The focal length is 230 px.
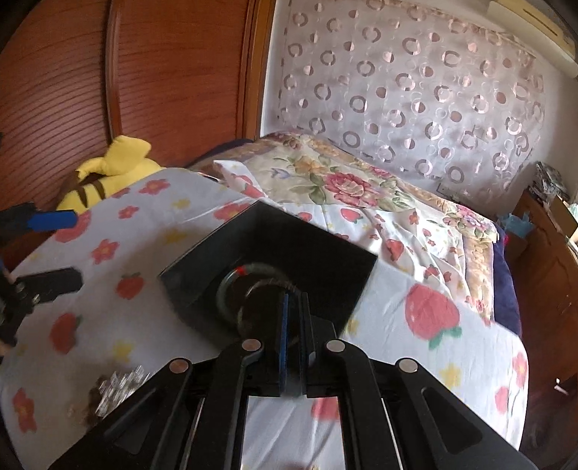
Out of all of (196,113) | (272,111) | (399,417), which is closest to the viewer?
(399,417)

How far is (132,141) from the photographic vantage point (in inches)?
19.12

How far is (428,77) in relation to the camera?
120.2 cm

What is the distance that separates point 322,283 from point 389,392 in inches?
6.36

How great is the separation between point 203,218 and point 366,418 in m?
0.290

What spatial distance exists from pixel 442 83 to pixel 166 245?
6.390ft

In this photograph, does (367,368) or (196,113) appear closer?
(367,368)

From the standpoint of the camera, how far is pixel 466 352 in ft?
0.565

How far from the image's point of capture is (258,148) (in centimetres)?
109.2

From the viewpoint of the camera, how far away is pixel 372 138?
1734 mm

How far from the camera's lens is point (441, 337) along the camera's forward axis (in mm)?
188

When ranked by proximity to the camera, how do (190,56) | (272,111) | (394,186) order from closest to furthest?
(190,56)
(394,186)
(272,111)

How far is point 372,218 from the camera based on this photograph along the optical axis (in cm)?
79.6

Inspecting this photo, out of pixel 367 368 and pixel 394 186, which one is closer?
pixel 367 368

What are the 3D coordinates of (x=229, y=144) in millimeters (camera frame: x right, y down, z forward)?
(-311, -472, 1126)

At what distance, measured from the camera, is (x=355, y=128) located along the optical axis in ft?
5.760

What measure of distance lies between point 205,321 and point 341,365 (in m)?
0.152

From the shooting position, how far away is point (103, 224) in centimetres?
26.0

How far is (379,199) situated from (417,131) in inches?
42.24

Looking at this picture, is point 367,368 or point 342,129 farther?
point 342,129

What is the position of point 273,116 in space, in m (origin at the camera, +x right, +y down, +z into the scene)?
(-0.155, -1.157, 2.052)

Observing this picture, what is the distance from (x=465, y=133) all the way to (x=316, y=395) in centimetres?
199.2

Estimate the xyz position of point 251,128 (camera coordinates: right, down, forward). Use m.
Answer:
(-0.361, -1.034, 2.066)
